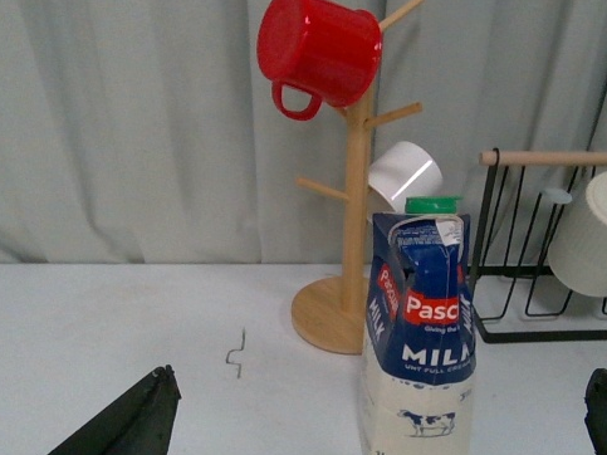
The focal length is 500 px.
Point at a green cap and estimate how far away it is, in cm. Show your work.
Pixel: (417, 205)
Endpoints: (406, 205), (456, 205)
Apparent size = 456 - 406 = 50 px
Real size ≈ 2.9 cm
Depth = focal length * real size / apparent size = 500 * 2.9 / 50 = 29.0 cm
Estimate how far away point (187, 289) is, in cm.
58.4
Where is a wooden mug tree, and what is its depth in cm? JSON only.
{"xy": [328, 309], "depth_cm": 52.9}
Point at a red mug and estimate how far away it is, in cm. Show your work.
Pixel: (319, 48)
Endpoints: (258, 40), (372, 79)
Apparent size = sqrt((372 - 258)^2 + (79 - 40)^2) = 120 px
Real size ≈ 9.0 cm
Depth = focal length * real size / apparent size = 500 * 9.0 / 120 = 37.5 cm
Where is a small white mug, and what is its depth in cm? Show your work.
Pixel: (406, 171)
Endpoints: (368, 196), (432, 158)
Apparent size = sqrt((432 - 368)^2 + (196 - 158)^2) = 74 px
Real size ≈ 7.1 cm
Depth = focal length * real size / apparent size = 500 * 7.1 / 74 = 48.0 cm
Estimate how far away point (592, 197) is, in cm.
42.6
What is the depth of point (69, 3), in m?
0.44
